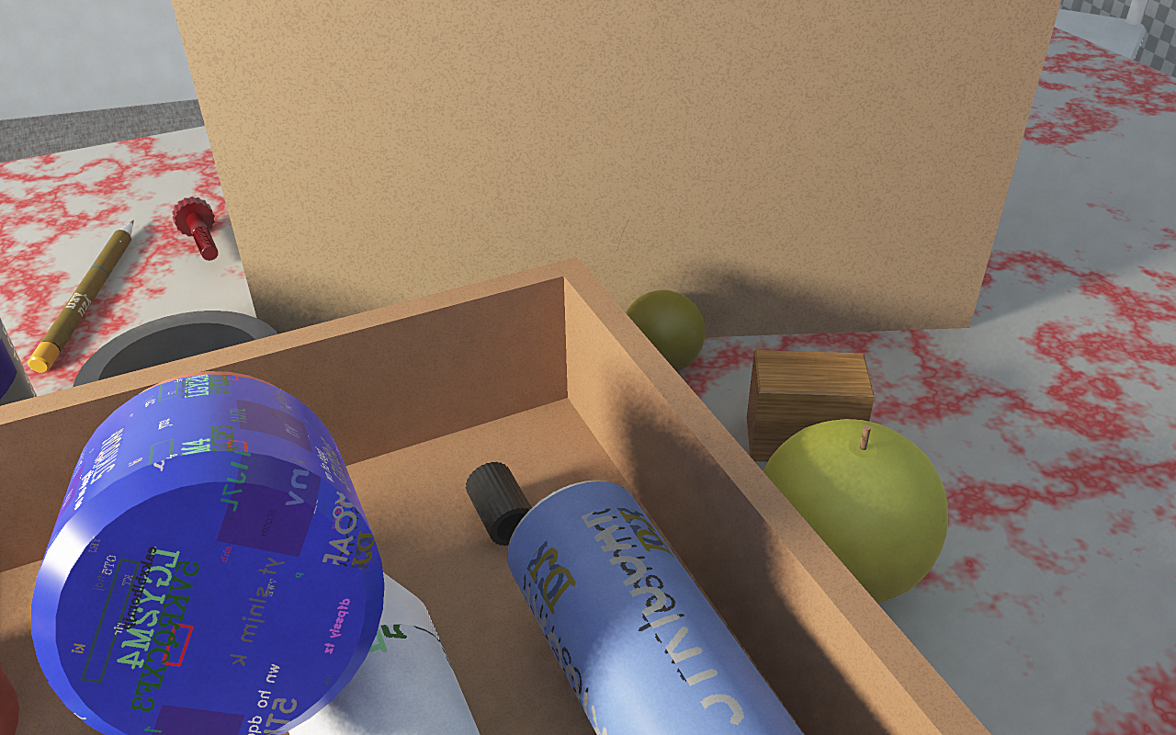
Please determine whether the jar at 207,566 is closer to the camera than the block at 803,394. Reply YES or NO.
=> YES.
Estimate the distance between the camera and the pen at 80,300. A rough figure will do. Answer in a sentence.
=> The pen at 80,300 is at a depth of 554 millimeters.
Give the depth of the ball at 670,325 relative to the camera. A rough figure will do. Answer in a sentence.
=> The estimated depth of the ball at 670,325 from the camera is 482 millimeters.
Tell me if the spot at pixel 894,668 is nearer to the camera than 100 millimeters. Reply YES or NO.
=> NO.
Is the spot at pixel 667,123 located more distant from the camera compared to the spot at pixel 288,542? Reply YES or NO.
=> YES.
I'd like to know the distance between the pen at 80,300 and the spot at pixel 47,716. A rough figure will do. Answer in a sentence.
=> The 3D distance between the pen at 80,300 and the spot at pixel 47,716 comes to 271 millimeters.
